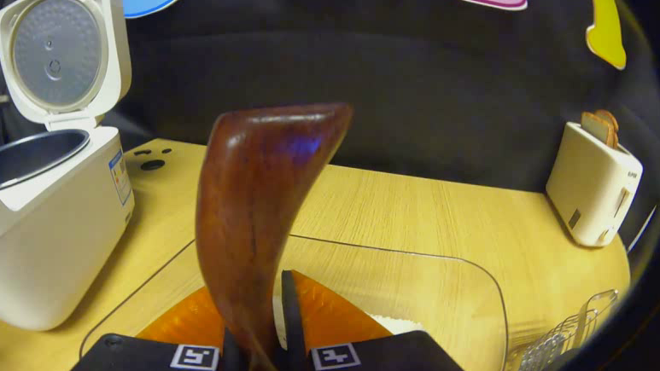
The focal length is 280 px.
Prompt: If you stretched a string from the spot at pixel [108, 89] straight to the dark wooden spoon at [257, 210], how long would it be?
A) 0.47 meters
B) 0.69 meters
C) 0.32 meters
Response: C

Prompt: Tell me which of the spot at pixel [161, 172] and the dark wooden spoon at [257, 210] sits nearer to the lens.
A) the dark wooden spoon at [257, 210]
B) the spot at pixel [161, 172]
Response: A

Prompt: Which of the spot at pixel [203, 69] and the spot at pixel [169, 321] is at the greater distance from the camera?
A) the spot at pixel [169, 321]
B) the spot at pixel [203, 69]
Response: B

Prompt: For this image, determine the depth of the spot at pixel [236, 235].
A) 0.06 meters
B) 0.11 meters
Response: A

Prompt: So how far away from us is the spot at pixel [302, 72] in this picture?
A) 0.11 meters
B) 0.21 meters
C) 0.41 meters
Response: C

Prompt: Give me the depth of the spot at pixel [236, 13].
A) 1.40 meters
B) 0.87 meters
C) 0.33 meters
D) 0.54 meters
Response: C

Prompt: How far does the camera sit from the spot at pixel [108, 89]?
A) 0.23 meters
B) 0.50 meters
Response: A

